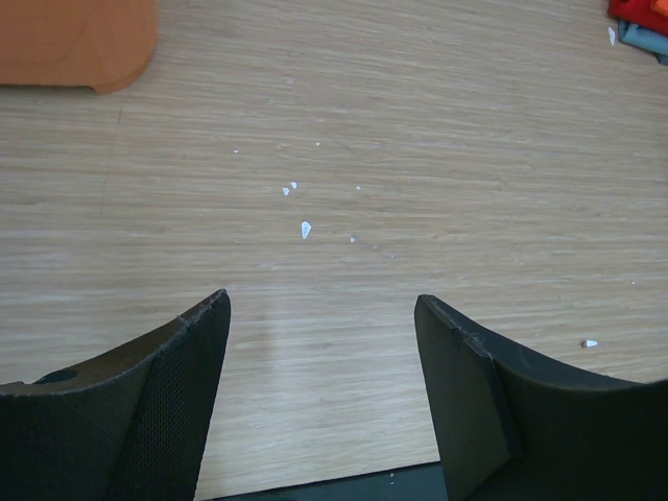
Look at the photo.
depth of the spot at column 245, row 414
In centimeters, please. Somewhere near 34 cm.
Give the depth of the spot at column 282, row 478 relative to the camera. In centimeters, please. That's 34 cm.
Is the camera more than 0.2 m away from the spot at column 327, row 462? Yes
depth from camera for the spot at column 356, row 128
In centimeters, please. Approximately 43 cm.
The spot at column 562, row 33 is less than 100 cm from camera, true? Yes
